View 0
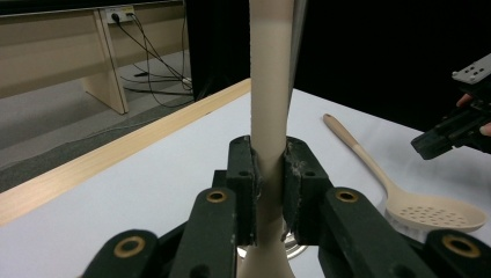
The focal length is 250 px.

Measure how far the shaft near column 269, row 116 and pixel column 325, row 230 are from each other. 4.1 centimetres
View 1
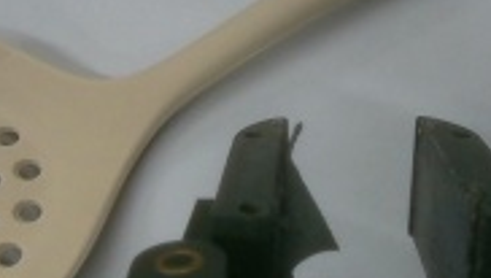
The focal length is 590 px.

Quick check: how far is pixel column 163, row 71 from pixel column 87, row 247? 5.1 centimetres
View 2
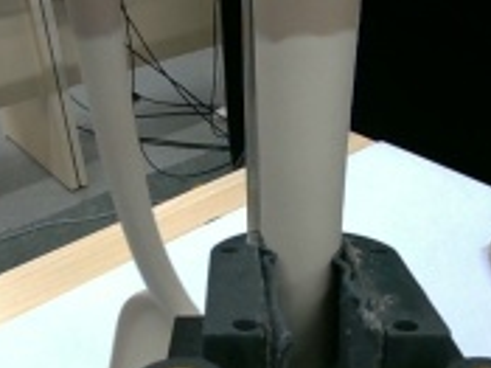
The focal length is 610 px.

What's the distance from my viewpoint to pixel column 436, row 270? 49.8 centimetres
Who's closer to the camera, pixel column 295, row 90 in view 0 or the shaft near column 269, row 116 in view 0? the shaft near column 269, row 116 in view 0
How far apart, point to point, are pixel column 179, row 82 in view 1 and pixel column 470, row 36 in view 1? 8.0 centimetres
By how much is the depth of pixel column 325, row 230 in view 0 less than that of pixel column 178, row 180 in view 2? 178.1 centimetres
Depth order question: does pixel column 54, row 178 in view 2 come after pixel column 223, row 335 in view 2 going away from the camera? yep
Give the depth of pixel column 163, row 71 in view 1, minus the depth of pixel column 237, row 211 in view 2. -42.6 centimetres
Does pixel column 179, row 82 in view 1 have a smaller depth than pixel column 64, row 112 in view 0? yep
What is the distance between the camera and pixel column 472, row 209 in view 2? 57.5 centimetres
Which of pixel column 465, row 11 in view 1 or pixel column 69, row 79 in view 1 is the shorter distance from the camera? pixel column 465, row 11 in view 1
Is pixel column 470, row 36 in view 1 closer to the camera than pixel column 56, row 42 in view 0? yep
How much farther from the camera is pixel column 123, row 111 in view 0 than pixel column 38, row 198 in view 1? 153.6 centimetres
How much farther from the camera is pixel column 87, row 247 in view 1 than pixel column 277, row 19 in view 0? 7.9 centimetres
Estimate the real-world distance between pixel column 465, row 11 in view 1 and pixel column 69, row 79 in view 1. 11.5 centimetres
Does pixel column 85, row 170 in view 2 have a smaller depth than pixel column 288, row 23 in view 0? nope
